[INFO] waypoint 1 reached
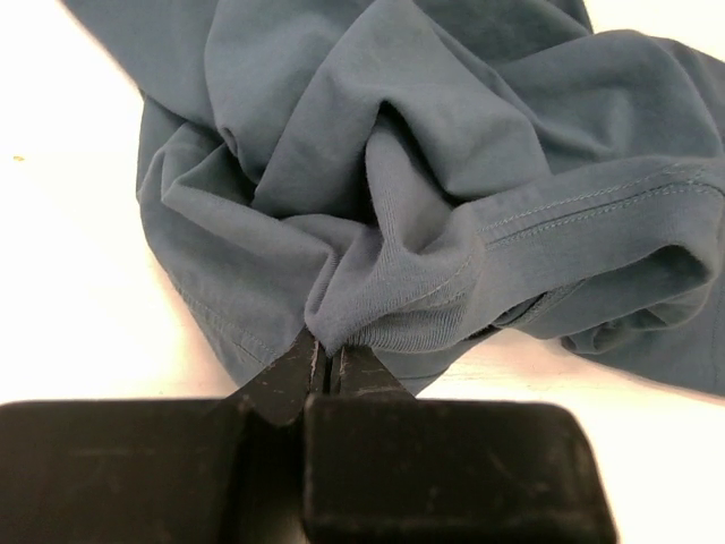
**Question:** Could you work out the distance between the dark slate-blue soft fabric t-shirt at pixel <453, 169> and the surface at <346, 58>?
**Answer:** I get 2.3in.

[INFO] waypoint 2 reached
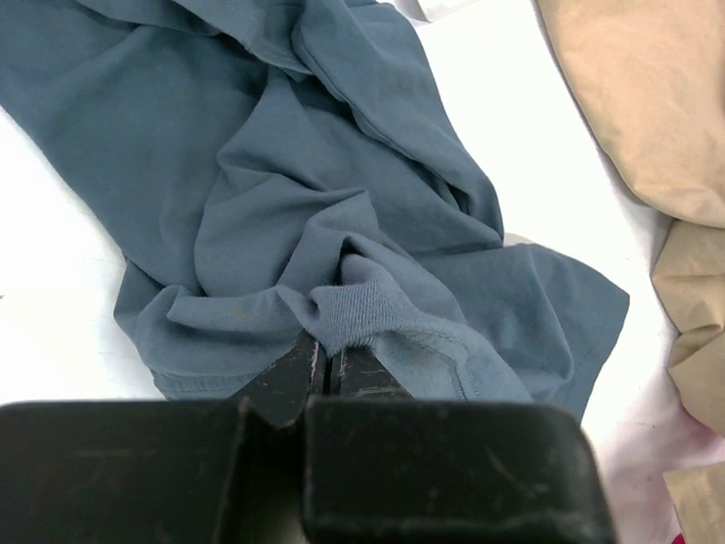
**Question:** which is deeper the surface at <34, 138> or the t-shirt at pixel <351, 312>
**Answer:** The surface at <34, 138>, I'd say.

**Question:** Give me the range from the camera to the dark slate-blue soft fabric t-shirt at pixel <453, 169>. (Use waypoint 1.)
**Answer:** Around 6.9in.

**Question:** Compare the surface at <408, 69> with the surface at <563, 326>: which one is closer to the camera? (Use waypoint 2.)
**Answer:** Should be the surface at <408, 69>.

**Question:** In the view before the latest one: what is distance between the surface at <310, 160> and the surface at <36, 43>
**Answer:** Straight line: 7.7in.

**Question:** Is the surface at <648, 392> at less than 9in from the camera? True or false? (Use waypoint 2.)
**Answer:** False

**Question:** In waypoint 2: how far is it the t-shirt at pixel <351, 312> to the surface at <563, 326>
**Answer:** It's about 10.8in.

